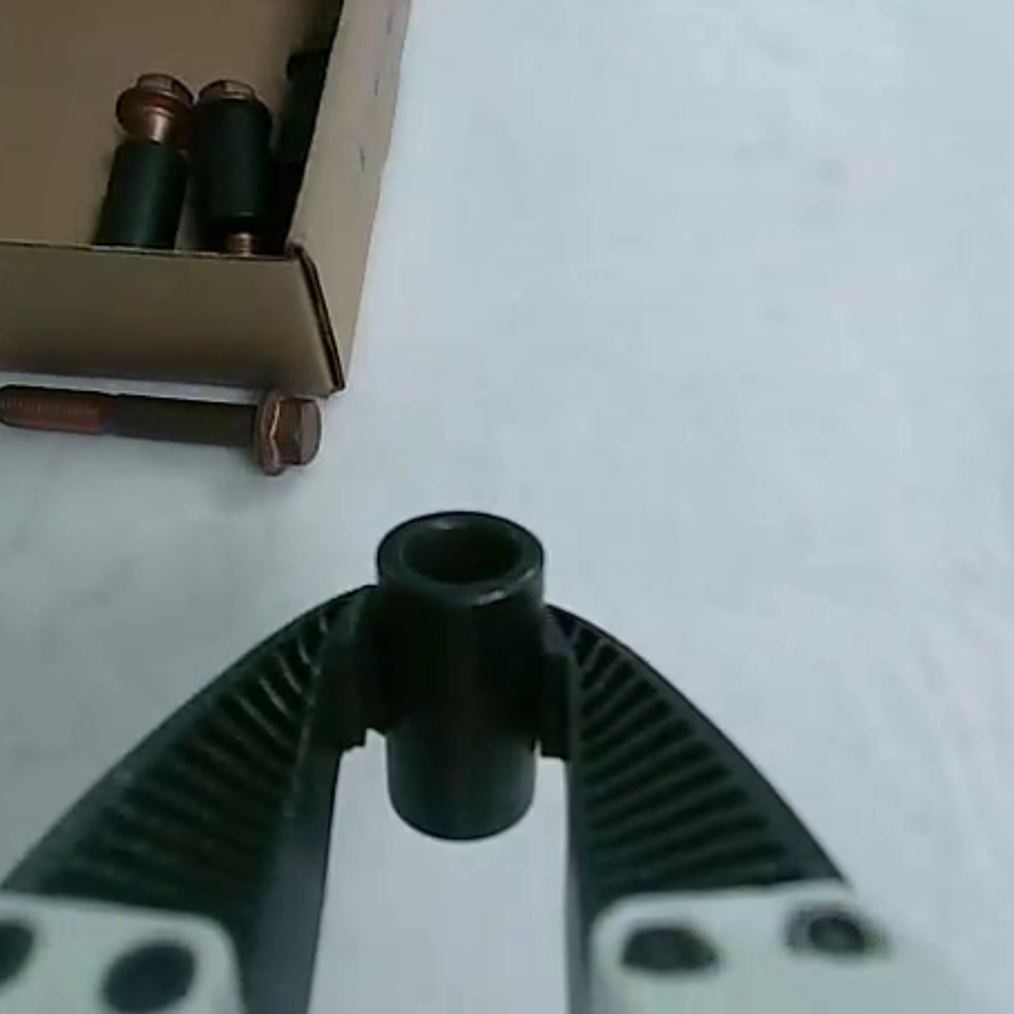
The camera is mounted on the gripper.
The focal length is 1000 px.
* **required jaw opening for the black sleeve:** 24mm
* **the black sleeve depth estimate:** 118mm
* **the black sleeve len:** 43mm
